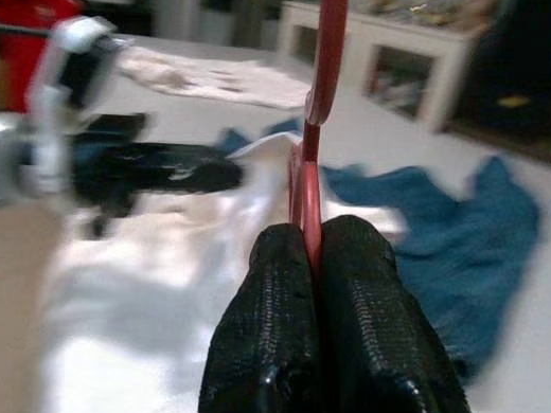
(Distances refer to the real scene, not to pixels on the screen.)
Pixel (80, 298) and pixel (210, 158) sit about 13.4 cm from each other.
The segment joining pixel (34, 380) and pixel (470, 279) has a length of 36.3 cm.
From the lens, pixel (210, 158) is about 25.4 cm away.
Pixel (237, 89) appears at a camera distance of 93.0 cm.
